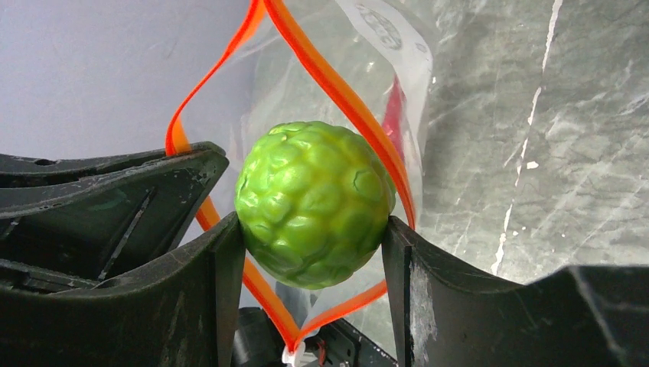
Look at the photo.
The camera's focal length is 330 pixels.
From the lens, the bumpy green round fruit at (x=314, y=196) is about 5 in away.
